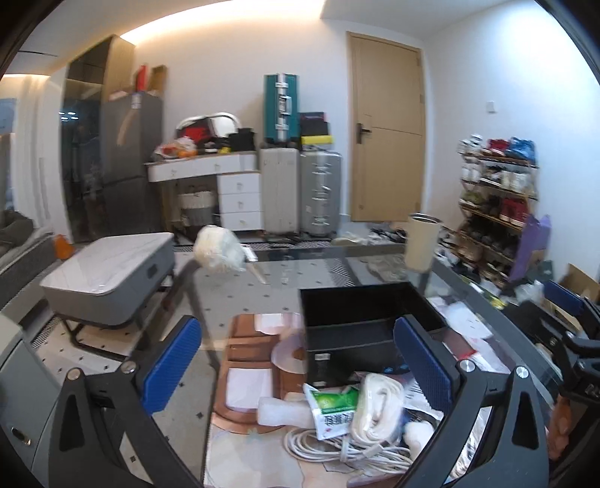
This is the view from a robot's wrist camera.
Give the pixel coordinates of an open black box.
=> column 360, row 319
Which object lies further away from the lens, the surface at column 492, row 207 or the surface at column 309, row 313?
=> the surface at column 492, row 207
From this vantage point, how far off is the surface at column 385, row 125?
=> 2.031m
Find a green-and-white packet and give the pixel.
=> column 330, row 413
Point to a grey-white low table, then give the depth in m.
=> column 112, row 278, 0.625m
